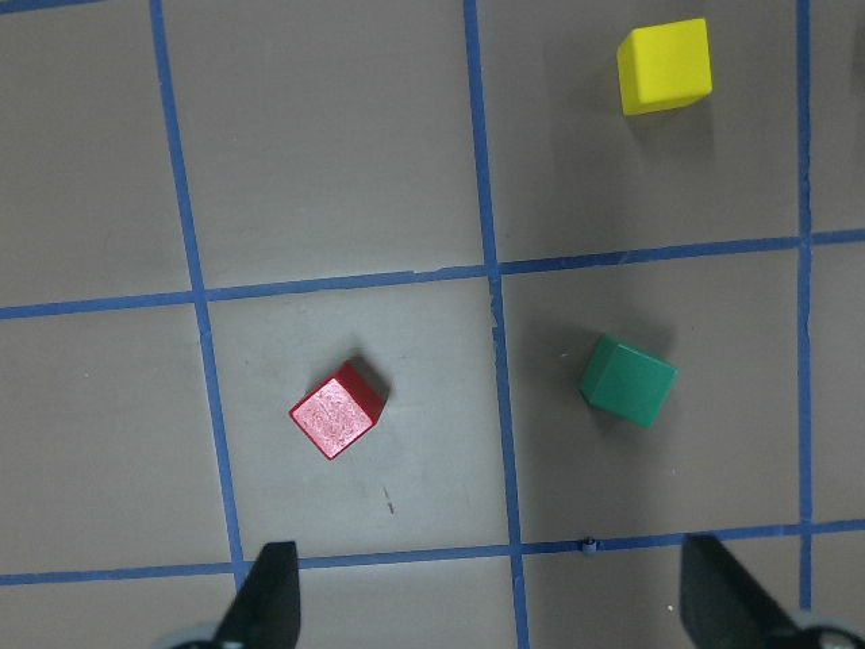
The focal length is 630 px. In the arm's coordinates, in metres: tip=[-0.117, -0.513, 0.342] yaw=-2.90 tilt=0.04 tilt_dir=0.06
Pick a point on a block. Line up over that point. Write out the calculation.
Block: pixel (665, 68)
Spot straight below the gripper: (471, 351)
Gap right in the image: about 0.132 m
Gap up in the image: about 0.199 m
Image right, in the arm's axes = (cos(yaw), sin(yaw)) = (cos(-2.90), sin(-2.90)) = (-0.971, -0.239)
Image up, in the arm's axes = (-sin(yaw), cos(yaw)) = (0.239, -0.971)
Move = gap right * image right + gap up * image up = 0.132 * (-0.971, -0.239) + 0.199 * (0.239, -0.971) = (-0.081, -0.225) m
Target = tip + move = (-0.117, -0.513) + (-0.081, -0.225) = (-0.198, -0.738) m
Length of the move = sqrt((-0.081)^2 + (-0.225)^2) = 0.239 m
Lined up to begin with (within 0.02 m)? 0.239 >= 0.02, so no
